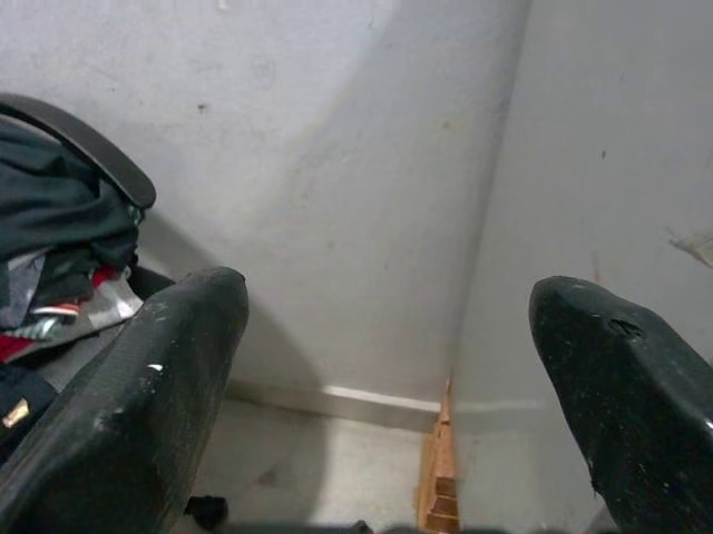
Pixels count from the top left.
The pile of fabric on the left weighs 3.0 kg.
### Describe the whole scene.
Two dark, worn gripper fingers reach in from the lower left and lower right, facing a corner where pale, marked surfaces meet. Dark fabric with some red and white pieces is piled up at the left beside a curved black edge. An orange-brown object stands on the pale floor near the corner.

### Please determine how far apart point (157, 129) and the wall at (333, 166) are. Give it in cm. Just the number.
26.2

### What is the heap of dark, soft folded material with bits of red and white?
A pile of clothes

### Which of these two is further from the camera: point (184, 371), the wall at (333, 166)?
wall at (333, 166)

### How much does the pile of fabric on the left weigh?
3.0 kg

### depth from camera for point (374, 106)
Give it in cm. Just the number.
58.7

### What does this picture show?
It shows the corner of a room with pale walls, seen between two dark gripper fingers, with a pile of clothes on a chair at the left.

